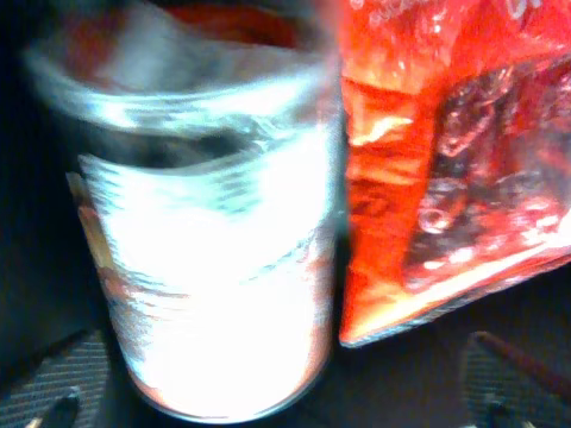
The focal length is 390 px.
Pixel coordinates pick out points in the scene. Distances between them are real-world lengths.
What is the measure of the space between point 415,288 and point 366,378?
42 millimetres

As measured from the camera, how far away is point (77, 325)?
99 millimetres

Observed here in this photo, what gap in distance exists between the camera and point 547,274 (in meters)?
0.156

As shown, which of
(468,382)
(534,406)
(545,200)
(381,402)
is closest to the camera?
(534,406)

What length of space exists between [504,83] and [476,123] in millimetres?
11

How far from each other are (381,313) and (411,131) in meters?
0.062

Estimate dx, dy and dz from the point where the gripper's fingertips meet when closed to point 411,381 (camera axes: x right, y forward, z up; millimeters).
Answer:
(48, 45, -27)

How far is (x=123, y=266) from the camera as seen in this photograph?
9.0 centimetres

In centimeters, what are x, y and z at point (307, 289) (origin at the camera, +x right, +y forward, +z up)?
(0.6, 10.5, -2.0)

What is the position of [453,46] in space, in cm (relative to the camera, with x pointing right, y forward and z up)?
(4.1, 9.5, 4.1)

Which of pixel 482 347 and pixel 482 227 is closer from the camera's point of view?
pixel 482 347

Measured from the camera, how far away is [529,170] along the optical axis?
4.28 inches

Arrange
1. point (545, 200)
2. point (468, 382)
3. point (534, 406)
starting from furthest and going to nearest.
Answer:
point (545, 200)
point (468, 382)
point (534, 406)

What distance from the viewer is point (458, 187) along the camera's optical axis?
0.368 feet

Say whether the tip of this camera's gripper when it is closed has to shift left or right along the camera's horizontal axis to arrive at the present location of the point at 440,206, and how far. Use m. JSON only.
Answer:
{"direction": "right", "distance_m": 0.048}

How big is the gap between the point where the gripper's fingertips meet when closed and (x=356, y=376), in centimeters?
6.2

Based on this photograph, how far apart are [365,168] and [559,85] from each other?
0.053 m

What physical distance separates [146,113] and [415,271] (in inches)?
3.66

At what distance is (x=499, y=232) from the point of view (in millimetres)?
117

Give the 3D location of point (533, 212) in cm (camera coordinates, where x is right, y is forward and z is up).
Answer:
(7.3, 11.4, 0.1)

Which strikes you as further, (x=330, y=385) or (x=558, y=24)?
(x=330, y=385)

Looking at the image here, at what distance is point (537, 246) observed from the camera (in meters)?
0.121

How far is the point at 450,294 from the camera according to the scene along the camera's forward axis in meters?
0.127

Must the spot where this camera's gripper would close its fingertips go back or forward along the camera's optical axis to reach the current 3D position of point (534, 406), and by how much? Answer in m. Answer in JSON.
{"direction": "back", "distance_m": 0.028}

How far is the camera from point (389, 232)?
121mm

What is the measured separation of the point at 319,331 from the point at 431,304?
0.131ft

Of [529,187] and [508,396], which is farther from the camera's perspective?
[529,187]
